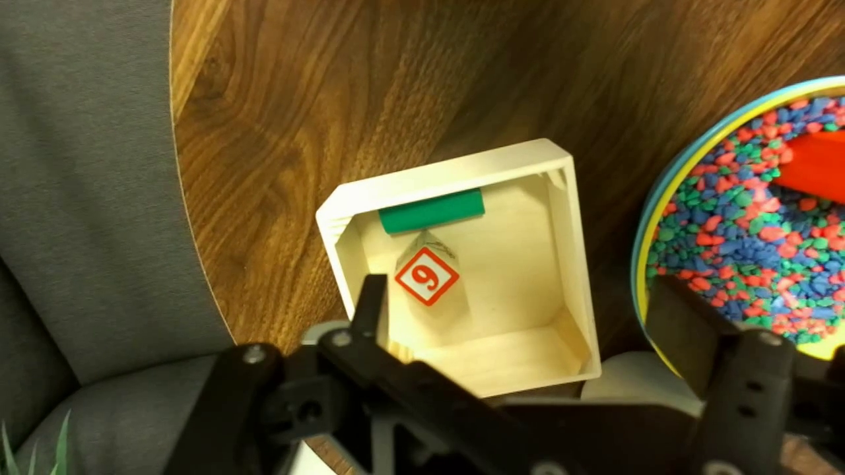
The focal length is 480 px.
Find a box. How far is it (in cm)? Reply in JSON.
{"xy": [515, 345], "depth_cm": 33.3}
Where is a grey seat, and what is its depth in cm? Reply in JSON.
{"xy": [113, 327], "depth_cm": 105.7}
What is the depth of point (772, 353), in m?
0.11
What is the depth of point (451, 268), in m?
0.29
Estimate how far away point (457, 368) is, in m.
0.33
